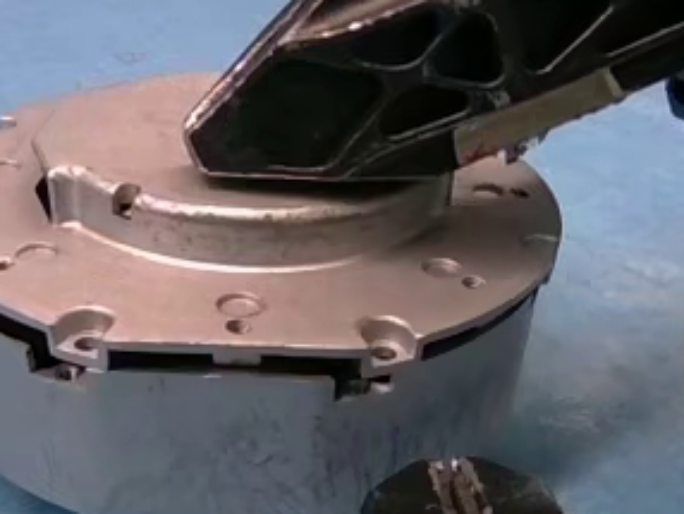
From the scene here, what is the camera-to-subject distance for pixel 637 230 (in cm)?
22.3

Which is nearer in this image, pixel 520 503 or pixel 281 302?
pixel 520 503

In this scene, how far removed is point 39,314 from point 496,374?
0.177ft

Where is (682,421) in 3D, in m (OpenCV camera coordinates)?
(0.059, 0.029, 0.160)

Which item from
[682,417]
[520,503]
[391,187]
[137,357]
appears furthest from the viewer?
[682,417]

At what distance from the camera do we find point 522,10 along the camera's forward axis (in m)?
0.111

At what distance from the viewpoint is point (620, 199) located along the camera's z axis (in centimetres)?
23.7

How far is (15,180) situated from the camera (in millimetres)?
129

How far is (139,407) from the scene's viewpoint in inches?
4.11

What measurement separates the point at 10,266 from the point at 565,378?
10.0cm

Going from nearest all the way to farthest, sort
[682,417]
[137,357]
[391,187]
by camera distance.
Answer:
1. [137,357]
2. [391,187]
3. [682,417]

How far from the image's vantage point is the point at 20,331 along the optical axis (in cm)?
10.6

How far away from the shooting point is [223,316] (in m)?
0.107

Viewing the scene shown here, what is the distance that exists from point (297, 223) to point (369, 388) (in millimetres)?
24

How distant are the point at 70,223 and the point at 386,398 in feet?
0.164

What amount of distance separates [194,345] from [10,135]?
58 mm

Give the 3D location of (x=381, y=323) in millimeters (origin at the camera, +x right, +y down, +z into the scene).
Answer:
(5, 8, 110)

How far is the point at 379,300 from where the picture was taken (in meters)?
0.114

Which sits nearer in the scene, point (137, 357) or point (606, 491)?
point (137, 357)

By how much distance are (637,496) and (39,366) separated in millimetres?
91

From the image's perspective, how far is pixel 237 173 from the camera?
0.121 m

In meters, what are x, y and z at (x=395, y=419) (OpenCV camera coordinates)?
(0.006, 0.019, 0.108)
